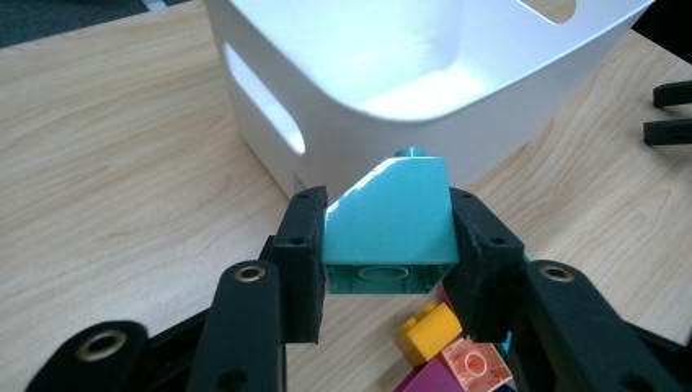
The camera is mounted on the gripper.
(1) What's the z-distance of the teal sloped brick at pixel (389, 229) from the camera? Tell me briefly.
Solution: Maybe 3.5 in.
(2) What's the z-distance of point (495, 329) from the camera? Tell me briefly.
Solution: Maybe 3.1 in.
(3) What's the z-distance of the white bin at pixel (425, 74) from the camera? Tell me briefly.
Solution: Maybe 14.3 in.
(4) What's the z-distance of point (70, 334) from the camera? Tell me briefly.
Solution: Maybe 8.3 in.
(5) What's the z-distance of point (410, 173) from the camera? Tell me briefly.
Solution: Maybe 3.9 in.
(6) What's the z-distance of point (182, 318) from the camera? Tell me briefly.
Solution: Maybe 8.7 in.
(7) What is the depth value of point (546, 87)? Tell me briefly.
Solution: 7.5 in from the camera.
